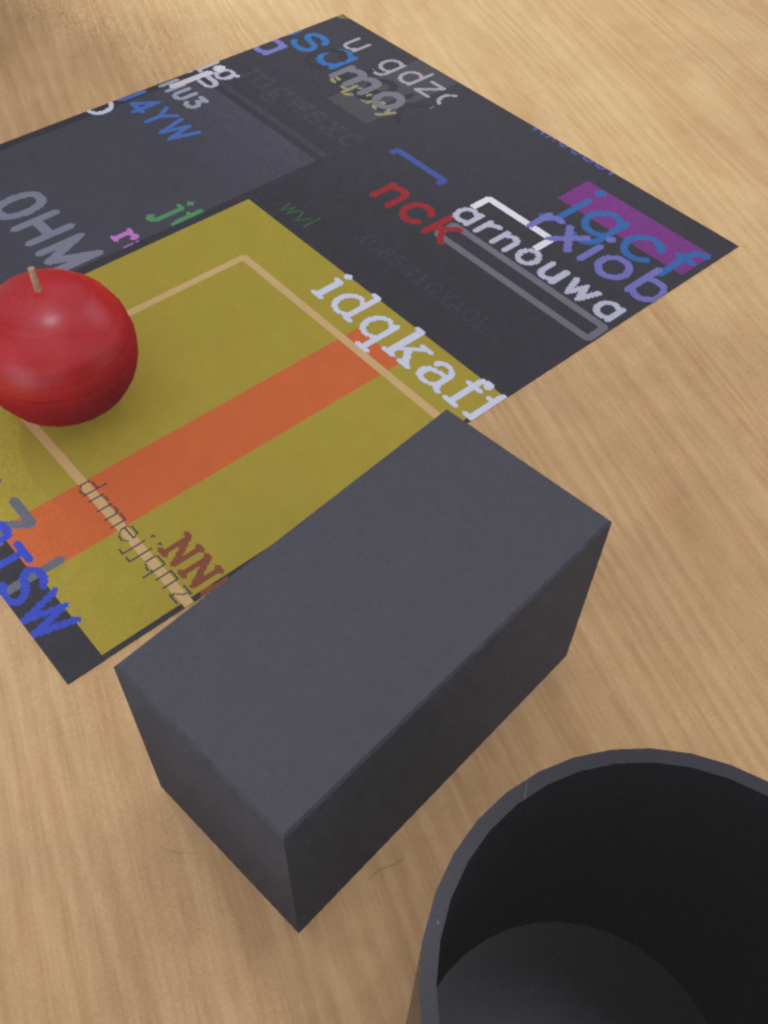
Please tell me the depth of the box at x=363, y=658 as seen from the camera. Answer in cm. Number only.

24.8

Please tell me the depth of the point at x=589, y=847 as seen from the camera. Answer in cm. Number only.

23.1

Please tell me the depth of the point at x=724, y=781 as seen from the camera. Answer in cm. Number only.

19.3

